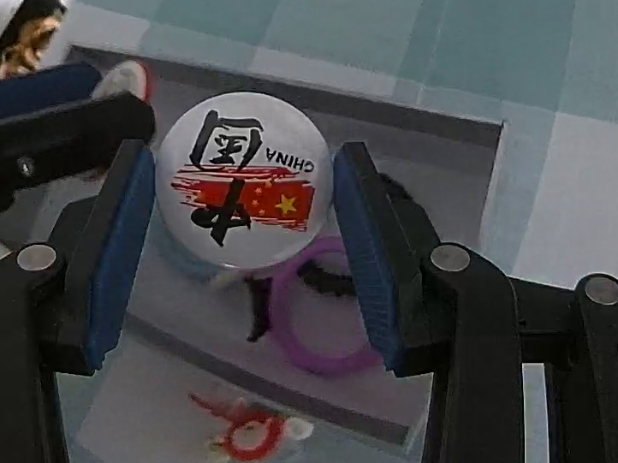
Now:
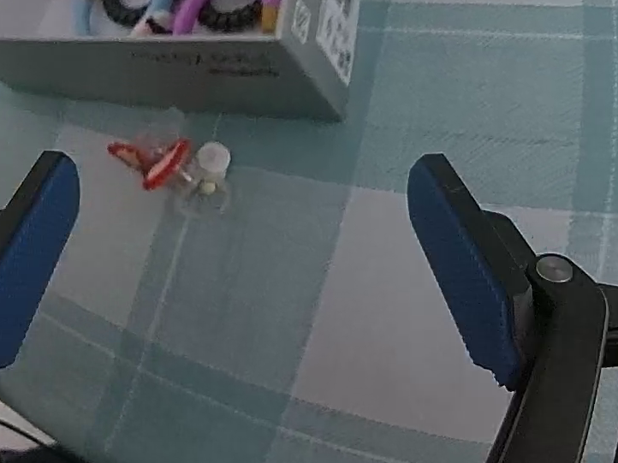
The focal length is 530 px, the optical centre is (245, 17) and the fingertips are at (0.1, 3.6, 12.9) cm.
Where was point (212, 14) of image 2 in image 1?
[315, 273]
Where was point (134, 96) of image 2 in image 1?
[215, 353]
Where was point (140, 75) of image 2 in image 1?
[224, 345]
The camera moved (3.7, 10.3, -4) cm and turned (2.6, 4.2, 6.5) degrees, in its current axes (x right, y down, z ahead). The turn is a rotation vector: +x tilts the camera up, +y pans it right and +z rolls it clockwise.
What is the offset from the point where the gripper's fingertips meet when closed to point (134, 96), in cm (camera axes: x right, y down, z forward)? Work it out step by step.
Match in image 1: (215, 353)
Lens distortion: too large to triangulate
Depth by eye ~ 20.9 cm
Right of the camera = (x - centre x) * depth / focal length = (134 - 245) * 20.9 / 530 = -4.4 cm
Down from the camera = (y - centre y) * depth / focal length = (96 - 17) * 20.9 / 530 = 3.1 cm
From the fingertips = (right, down, depth) - fingertips = (-4.4, 3.1, 20.9) - (0.1, 3.6, 12.9) = (-4.5, -0.5, 8.0) cm
Between the fingers? no
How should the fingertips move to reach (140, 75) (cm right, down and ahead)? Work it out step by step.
Match in image 1: (224, 345)
Lens distortion: too large to triangulate
Depth by eye ~ 18.4 cm
Right of the camera = (x - centre x) * depth / focal length = (140 - 245) * 18.4 / 530 = -3.6 cm
Down from the camera = (y - centre y) * depth / focal length = (75 - 17) * 18.4 / 530 = 2.0 cm
From the fingertips = (right, down, depth) - fingertips = (-3.6, 2.0, 18.4) - (0.1, 3.6, 12.9) = (-3.7, -1.6, 5.5) cm
Between the fingers? no
